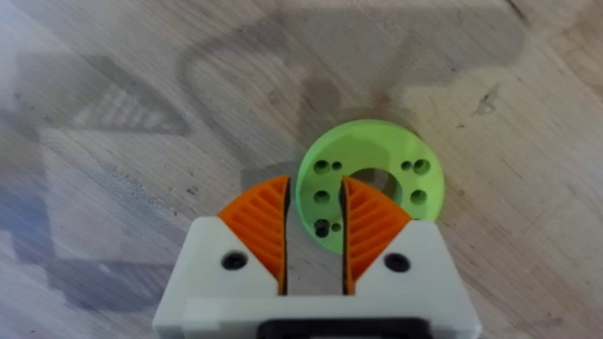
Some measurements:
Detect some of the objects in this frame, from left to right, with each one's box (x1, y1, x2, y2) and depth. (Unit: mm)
- black screw: [221, 251, 248, 270], 114 mm
- green plastic disc: [296, 120, 444, 253], 166 mm
- black screw: [314, 219, 330, 238], 180 mm
- black screw: [384, 253, 411, 272], 112 mm

